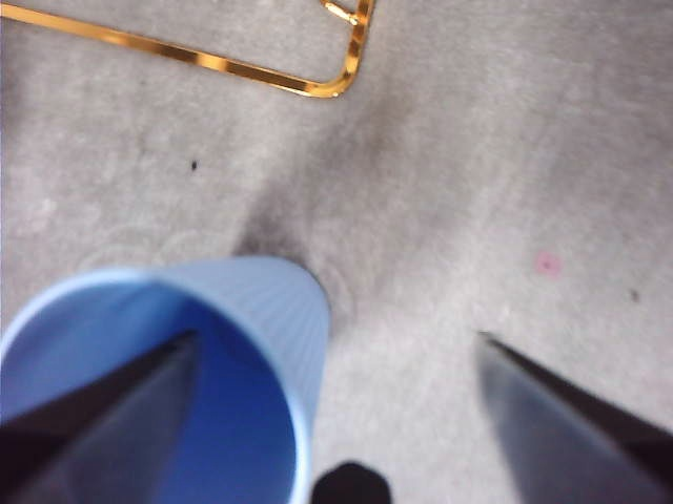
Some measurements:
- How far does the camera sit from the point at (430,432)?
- 8 cm
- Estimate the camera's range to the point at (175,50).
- 21 cm
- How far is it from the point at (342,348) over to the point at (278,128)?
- 10 cm
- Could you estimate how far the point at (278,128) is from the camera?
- 21 cm
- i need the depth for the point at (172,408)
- 10 cm
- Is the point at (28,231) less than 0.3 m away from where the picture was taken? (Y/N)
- Y
